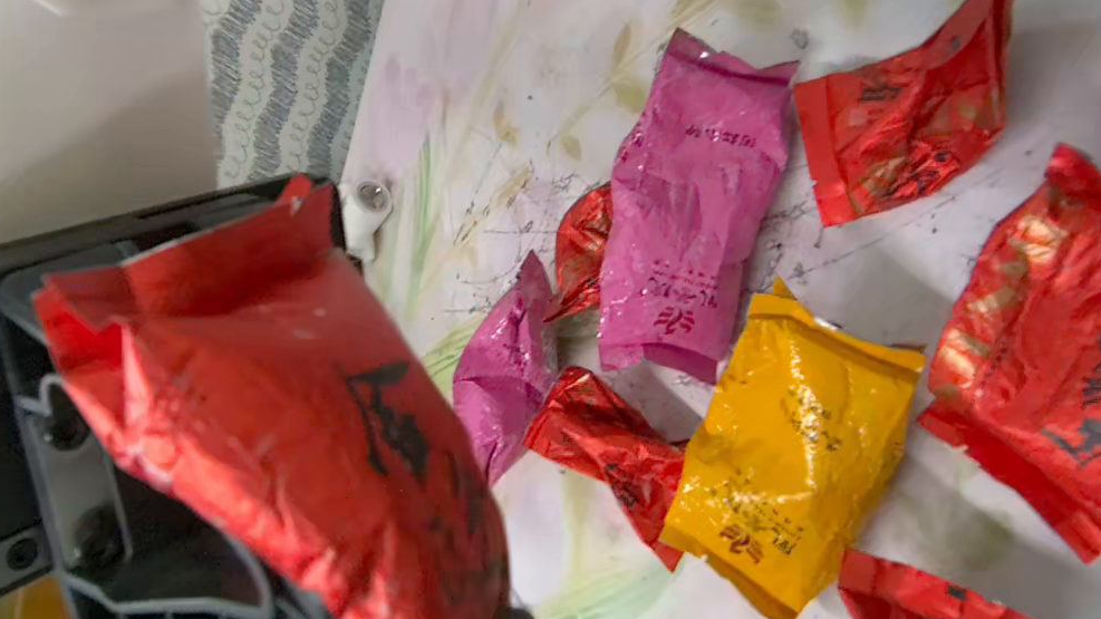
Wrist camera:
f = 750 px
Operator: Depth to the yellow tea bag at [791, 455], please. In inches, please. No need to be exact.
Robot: 10 inches
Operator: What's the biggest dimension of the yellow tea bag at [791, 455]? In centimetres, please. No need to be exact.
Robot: 10 centimetres
